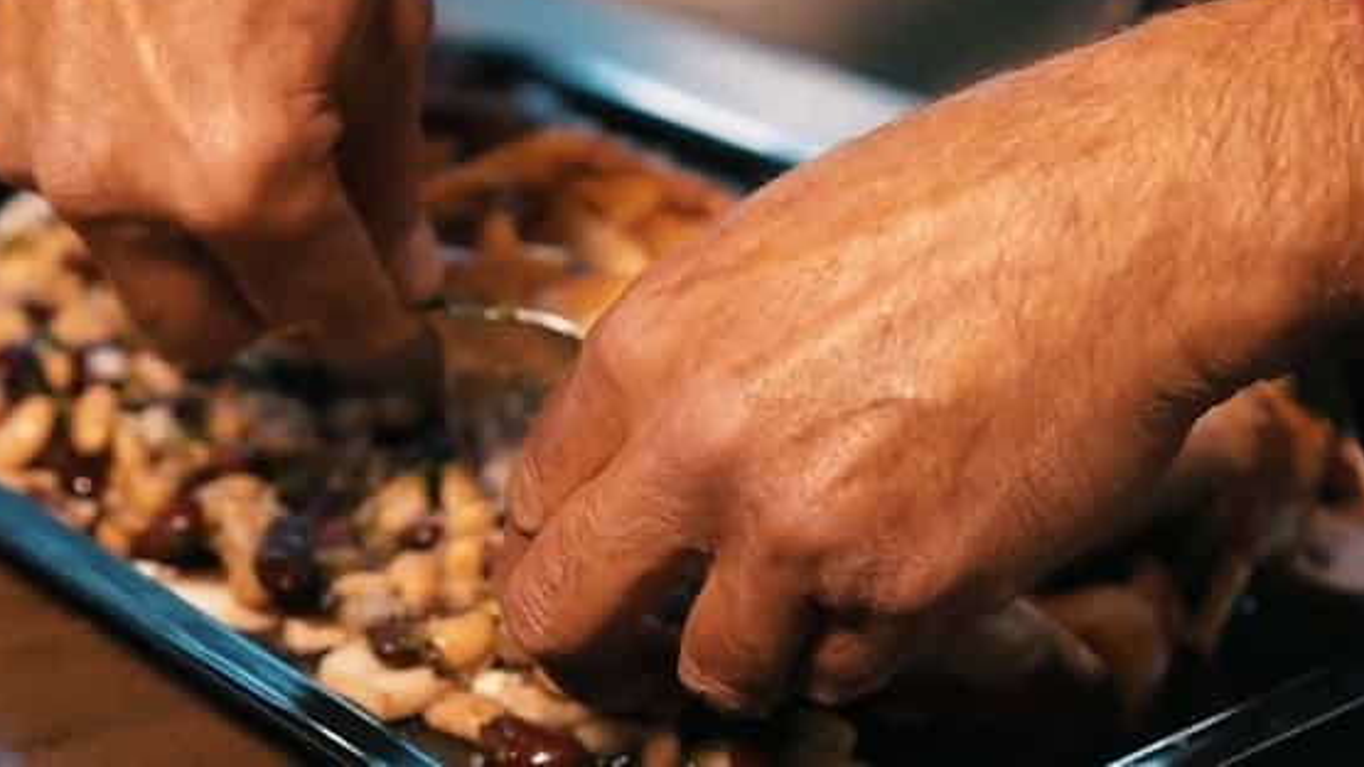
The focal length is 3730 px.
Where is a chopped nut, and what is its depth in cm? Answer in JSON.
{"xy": [379, 682], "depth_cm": 65.9}
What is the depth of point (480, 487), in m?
0.740
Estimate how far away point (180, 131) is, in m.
0.637
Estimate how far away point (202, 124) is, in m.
0.637
